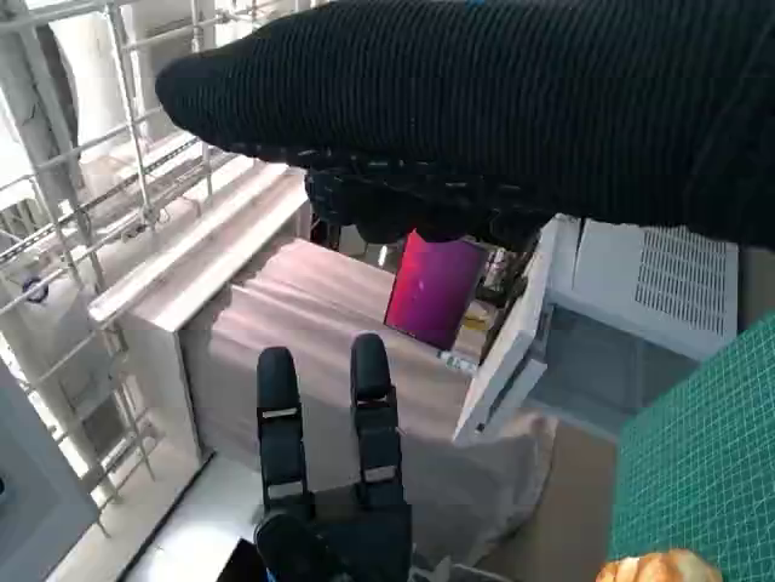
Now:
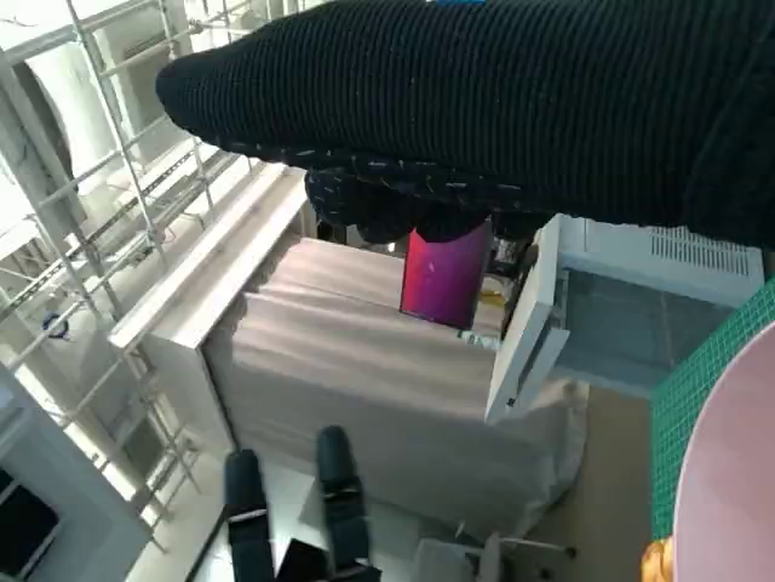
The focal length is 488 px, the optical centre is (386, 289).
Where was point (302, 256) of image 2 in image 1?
[293, 256]
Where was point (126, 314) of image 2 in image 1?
[108, 289]
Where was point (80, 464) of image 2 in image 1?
[37, 434]
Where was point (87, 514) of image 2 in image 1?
[35, 487]
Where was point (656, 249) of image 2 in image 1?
[639, 297]
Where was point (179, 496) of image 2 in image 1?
[132, 481]
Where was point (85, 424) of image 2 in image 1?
[48, 394]
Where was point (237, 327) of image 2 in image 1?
[218, 318]
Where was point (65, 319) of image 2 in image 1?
[46, 284]
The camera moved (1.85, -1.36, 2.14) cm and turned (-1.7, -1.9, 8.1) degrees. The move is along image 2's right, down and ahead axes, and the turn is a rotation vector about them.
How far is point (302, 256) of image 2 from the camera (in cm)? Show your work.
Same point in image 1: (293, 256)
Lens distortion: small
Without the rotation = (293, 256) rotated by (1.7, 1.9, -8.1) degrees = (305, 254)
Shift in x = 305 - 302 = 3 px, too small to triangulate
Depth by eye ≈ 390.5 cm
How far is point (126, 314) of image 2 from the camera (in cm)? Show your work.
Same point in image 1: (108, 289)
Lens distortion: small
Without the rotation = (108, 289) rotated by (1.7, 1.9, -8.1) degrees = (131, 312)
Shift in x = 131 - 126 = 5 px, too small to triangulate
Depth by eye ≈ 306.4 cm
